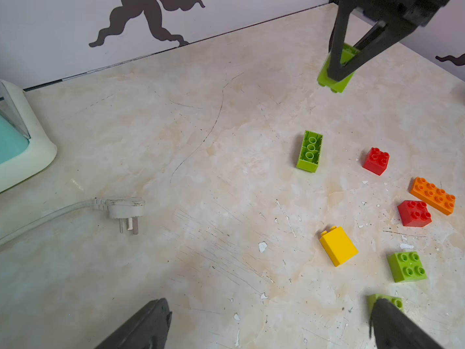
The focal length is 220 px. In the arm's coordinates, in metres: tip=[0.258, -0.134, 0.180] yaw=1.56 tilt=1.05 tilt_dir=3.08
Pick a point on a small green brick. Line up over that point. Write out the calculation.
Small green brick: pixel (312, 139)
Spot straight below the gripper: (252, 330)
Offset right in the image ≈ 0.091 m
Offset up in the image ≈ 0.254 m
Image right, in the arm's axes = (cos(yaw), sin(yaw)) = (cos(1.56), sin(1.56)) = (0.011, 1.000)
Image up, in the arm's axes = (-sin(yaw), cos(yaw)) = (-1.000, 0.011)
Move = offset right × image right + offset up × image up = 0.091 × (0.011, 1.000) + 0.254 × (-1.000, 0.011) = (-0.253, 0.094) m
Target = tip + move = (0.258, -0.134) + (-0.253, 0.094) = (0.005, -0.040) m
Distance to move = √((-0.253)² + 0.094²) = 0.270 m
Lined up before moving (within 0.02 m)? 0.270 ≥ 0.02, so no
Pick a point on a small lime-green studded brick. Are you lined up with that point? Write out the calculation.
Small lime-green studded brick: pixel (404, 262)
Spot straight below the gripper: (252, 330)
Offset right in the image ≈ 0.189 m
Offset up in the image ≈ 0.068 m
Image right, in the arm's axes = (cos(yaw), sin(yaw)) = (cos(1.56), sin(1.56)) = (0.011, 1.000)
Image up, in the arm's axes = (-sin(yaw), cos(yaw)) = (-1.000, 0.011)
Move = offset right × image right + offset up × image up = 0.189 × (0.011, 1.000) + 0.068 × (-1.000, 0.011) = (-0.066, 0.190) m
Target = tip + move = (0.258, -0.134) + (-0.066, 0.190) = (0.192, 0.056) m
Distance to move = √((-0.066)² + 0.190²) = 0.201 m
Lined up (within 0.02 m)? 0.201 ≥ 0.02, so no
